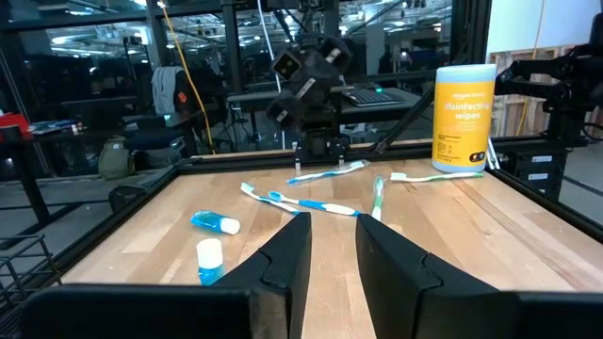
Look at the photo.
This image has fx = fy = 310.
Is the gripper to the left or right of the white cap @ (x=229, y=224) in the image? right
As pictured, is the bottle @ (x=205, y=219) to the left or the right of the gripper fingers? left
